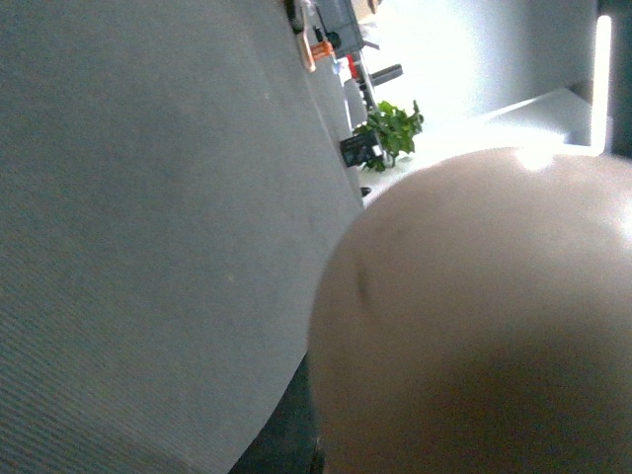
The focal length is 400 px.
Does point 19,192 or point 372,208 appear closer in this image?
point 372,208

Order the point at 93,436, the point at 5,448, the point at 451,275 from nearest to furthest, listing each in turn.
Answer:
the point at 451,275 → the point at 5,448 → the point at 93,436

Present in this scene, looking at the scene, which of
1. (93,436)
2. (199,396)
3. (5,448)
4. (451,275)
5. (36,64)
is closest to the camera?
(451,275)

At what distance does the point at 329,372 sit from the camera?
2.68 inches

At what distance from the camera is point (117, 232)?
0.773ft

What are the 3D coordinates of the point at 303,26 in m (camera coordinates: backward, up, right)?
(-1.164, 0.651, -0.068)

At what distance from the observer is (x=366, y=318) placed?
6.4 cm

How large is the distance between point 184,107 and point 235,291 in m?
0.181

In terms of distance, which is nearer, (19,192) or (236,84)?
(19,192)

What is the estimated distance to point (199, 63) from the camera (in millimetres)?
442

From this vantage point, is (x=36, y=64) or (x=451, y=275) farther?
(x=36, y=64)

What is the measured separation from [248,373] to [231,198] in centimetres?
17.8

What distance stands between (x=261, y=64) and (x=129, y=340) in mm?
622

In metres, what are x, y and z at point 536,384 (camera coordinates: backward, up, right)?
(-0.053, -0.018, 0.028)

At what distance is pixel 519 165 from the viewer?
0.064 metres

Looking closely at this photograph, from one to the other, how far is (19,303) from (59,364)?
1.27 inches

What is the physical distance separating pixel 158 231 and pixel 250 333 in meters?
0.131

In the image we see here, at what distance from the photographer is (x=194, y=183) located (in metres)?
0.345

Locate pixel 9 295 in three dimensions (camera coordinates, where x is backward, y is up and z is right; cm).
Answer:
(-16.7, -2.1, -13.5)

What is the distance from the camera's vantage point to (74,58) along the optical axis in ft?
0.809

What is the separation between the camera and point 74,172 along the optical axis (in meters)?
0.218

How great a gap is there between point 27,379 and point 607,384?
199 mm

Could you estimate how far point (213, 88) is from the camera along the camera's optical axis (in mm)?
463
